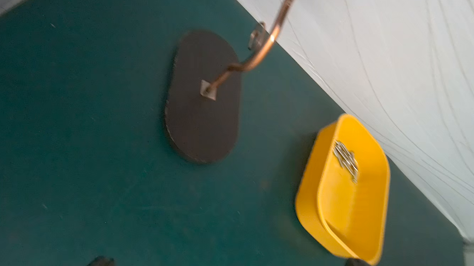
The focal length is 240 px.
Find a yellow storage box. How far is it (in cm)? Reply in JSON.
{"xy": [343, 195], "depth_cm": 48.6}
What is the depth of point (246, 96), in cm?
42.8
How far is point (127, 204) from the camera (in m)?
0.284
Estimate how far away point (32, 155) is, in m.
0.253
